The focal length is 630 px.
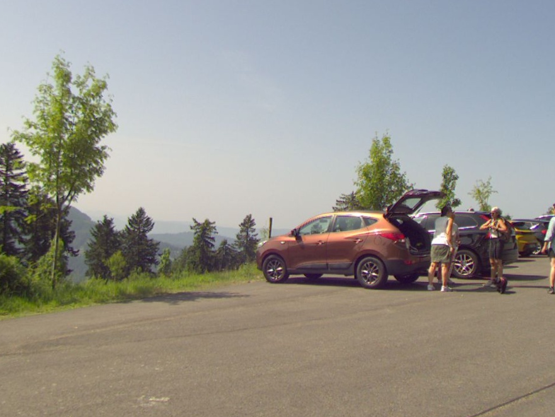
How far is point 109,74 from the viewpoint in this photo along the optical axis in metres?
12.8

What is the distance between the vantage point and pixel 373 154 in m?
26.7

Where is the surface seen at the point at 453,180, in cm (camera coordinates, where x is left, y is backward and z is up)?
(-912, -3314, 142)

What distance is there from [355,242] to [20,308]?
6.94 meters

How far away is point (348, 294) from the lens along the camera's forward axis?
12.3 m

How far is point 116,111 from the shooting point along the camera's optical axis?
1289 cm

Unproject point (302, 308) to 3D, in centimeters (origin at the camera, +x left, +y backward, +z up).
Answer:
(-39, -1028, -156)

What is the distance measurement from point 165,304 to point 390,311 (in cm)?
397

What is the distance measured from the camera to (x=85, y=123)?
12647 mm

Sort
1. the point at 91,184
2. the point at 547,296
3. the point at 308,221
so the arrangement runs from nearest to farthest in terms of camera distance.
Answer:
the point at 547,296 → the point at 91,184 → the point at 308,221

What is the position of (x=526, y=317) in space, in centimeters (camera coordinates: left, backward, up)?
(-363, -935, -152)

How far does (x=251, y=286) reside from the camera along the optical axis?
14.0 metres

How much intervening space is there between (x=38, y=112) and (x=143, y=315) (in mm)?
5092

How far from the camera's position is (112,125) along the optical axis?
1303 centimetres

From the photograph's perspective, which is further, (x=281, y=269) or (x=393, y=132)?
(x=393, y=132)

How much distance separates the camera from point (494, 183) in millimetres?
39060

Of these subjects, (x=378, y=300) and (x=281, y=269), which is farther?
(x=281, y=269)

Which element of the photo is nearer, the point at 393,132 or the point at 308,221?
the point at 308,221

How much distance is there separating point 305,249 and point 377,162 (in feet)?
40.3

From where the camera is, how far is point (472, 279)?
1501 centimetres

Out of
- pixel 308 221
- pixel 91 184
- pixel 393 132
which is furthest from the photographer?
pixel 393 132

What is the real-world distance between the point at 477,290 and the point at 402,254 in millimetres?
1603

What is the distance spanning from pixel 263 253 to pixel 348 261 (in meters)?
2.41
